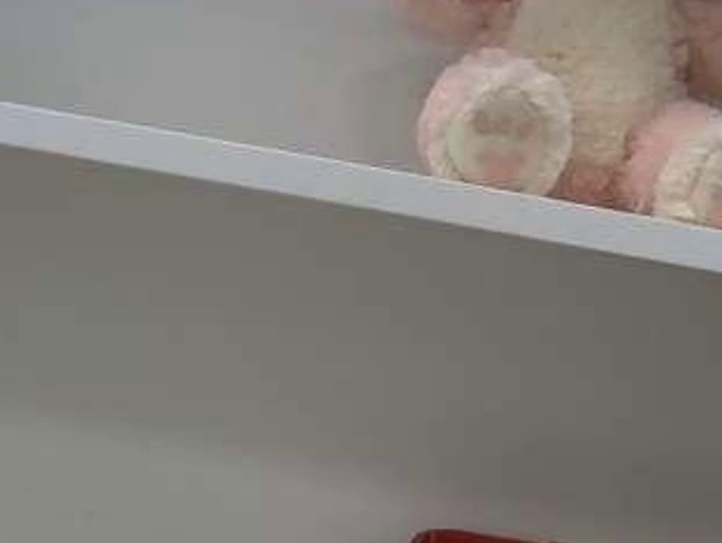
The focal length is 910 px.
the point at x=544, y=502 camera distance = 25in
the point at x=112, y=407–the point at x=641, y=527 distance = 16in
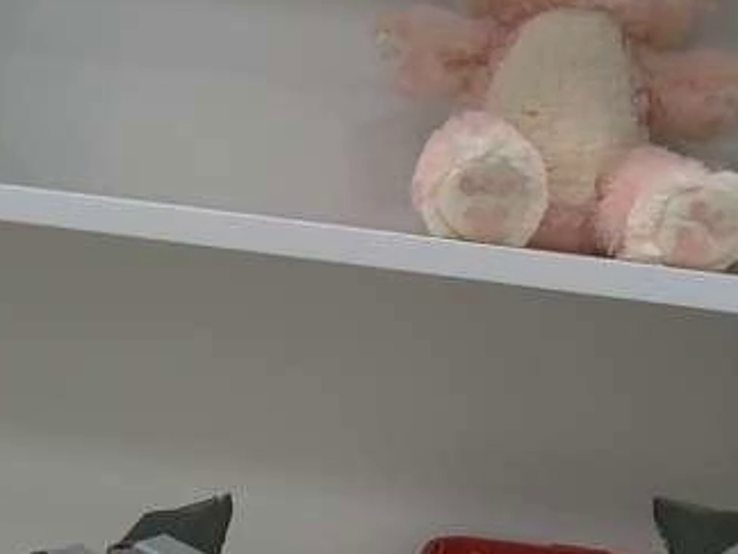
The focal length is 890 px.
the point at x=711, y=131 camera distance = 22in
the point at x=397, y=523–the point at x=33, y=504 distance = 12in
